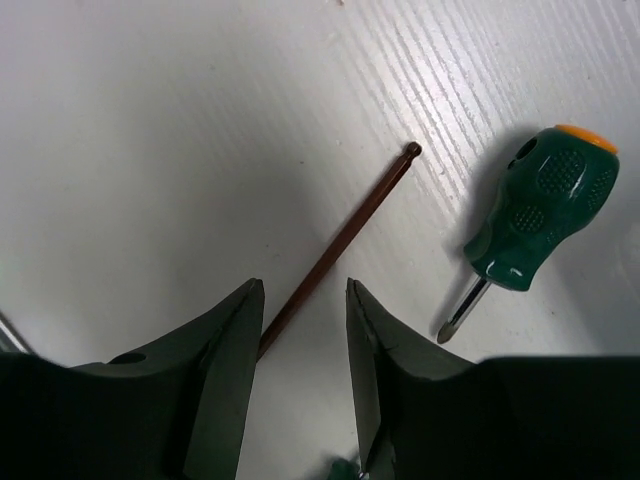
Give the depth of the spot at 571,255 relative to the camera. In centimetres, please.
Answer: 16.5 centimetres
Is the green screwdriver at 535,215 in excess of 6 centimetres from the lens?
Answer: yes
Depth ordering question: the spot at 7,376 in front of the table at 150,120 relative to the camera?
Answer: yes
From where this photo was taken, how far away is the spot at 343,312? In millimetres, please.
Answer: 179 millimetres
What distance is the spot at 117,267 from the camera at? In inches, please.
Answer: 7.0 inches
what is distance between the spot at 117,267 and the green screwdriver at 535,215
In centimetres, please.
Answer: 17.5 centimetres
